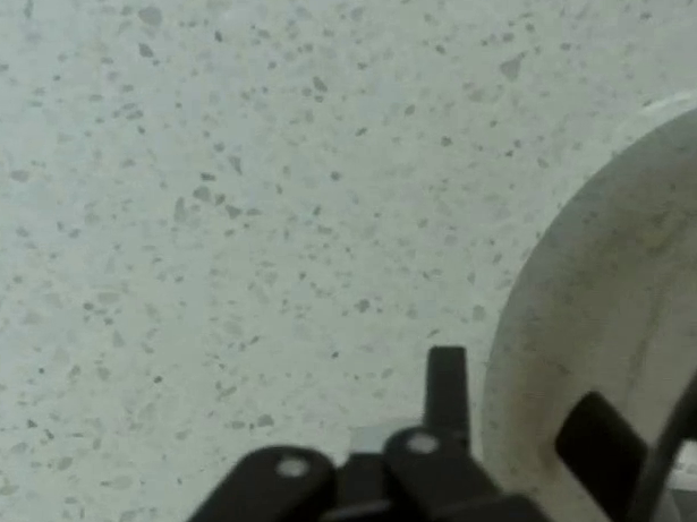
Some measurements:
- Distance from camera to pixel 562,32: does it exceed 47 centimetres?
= Nope.
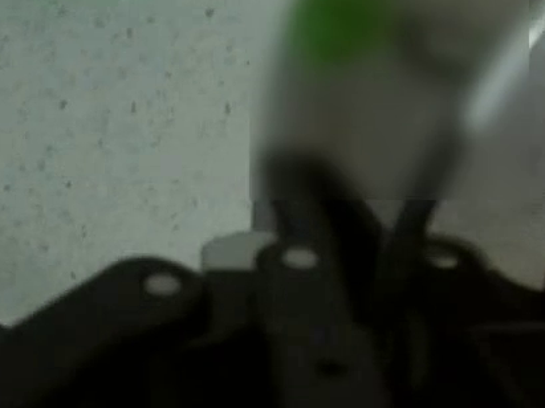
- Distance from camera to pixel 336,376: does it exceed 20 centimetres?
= Nope.
